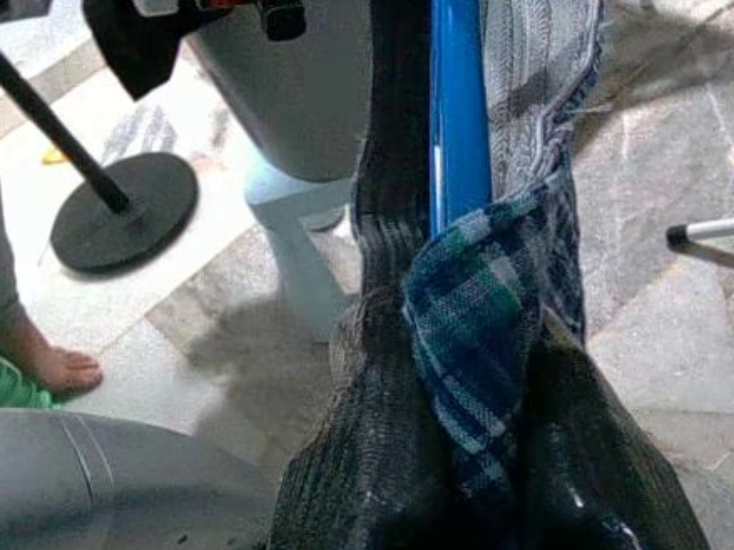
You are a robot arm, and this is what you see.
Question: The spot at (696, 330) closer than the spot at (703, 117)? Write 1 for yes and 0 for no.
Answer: 1

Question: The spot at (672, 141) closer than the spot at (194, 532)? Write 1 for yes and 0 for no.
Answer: 0

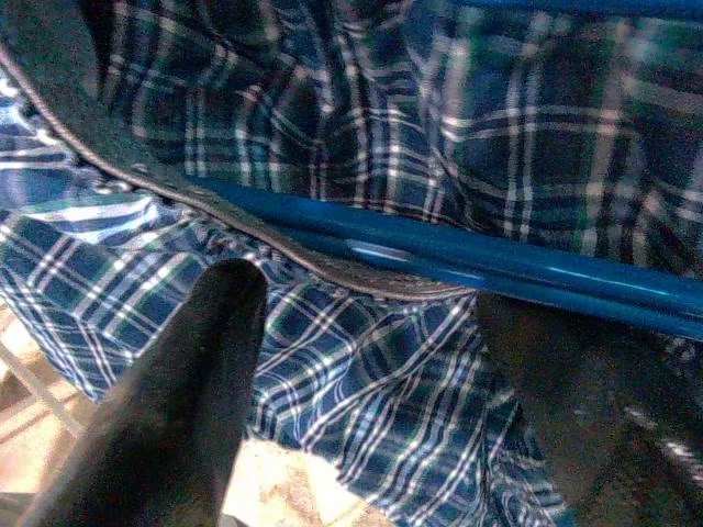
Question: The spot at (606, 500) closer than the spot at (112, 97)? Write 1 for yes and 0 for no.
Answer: 1

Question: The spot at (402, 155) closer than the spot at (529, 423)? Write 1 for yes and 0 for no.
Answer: 0

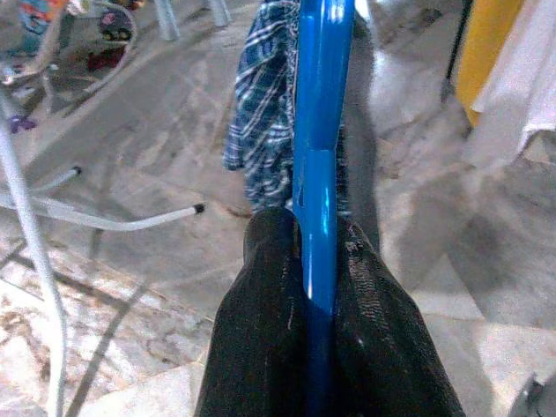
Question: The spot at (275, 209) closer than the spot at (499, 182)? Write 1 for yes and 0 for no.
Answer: 1

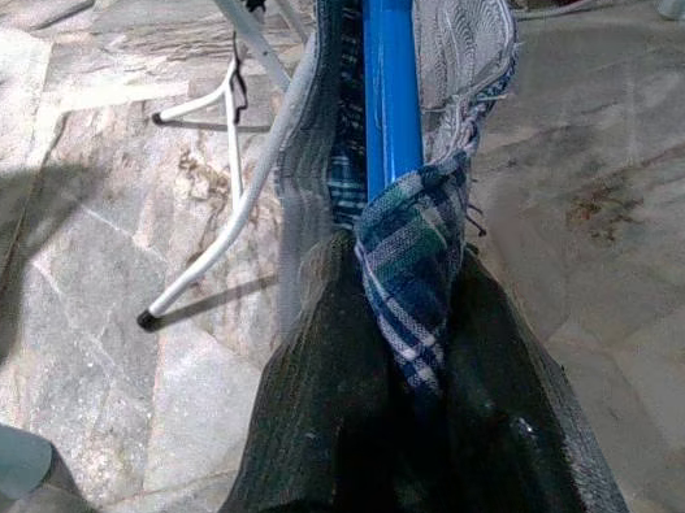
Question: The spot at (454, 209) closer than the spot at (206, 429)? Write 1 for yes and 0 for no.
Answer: 1

